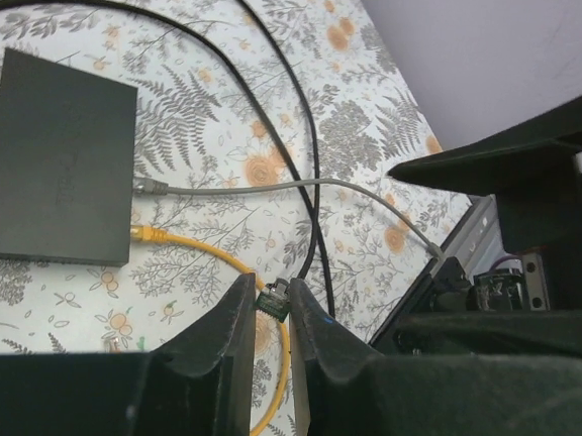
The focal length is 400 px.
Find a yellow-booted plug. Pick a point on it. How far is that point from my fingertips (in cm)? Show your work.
Where the fingertips would meet: pixel (272, 286), depth ≈ 14.9 cm
Yellow-booted plug: pixel (140, 232), depth ≈ 33.2 cm
Ahead = object depth - fingertip depth = 33.2 - 14.9 = 18.3 cm
Right of the fingertips ≈ -11.2 cm
Down from the fingertips ≈ -2.3 cm
Distance = √(ahead² + right² + down²) = √(18.3² + (-11.2)² + (-2.3)²) = 21.6 cm
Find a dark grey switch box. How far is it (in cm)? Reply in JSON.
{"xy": [56, 205], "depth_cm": 29.0}
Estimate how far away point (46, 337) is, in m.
0.290
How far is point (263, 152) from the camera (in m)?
0.448
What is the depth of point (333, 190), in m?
0.501
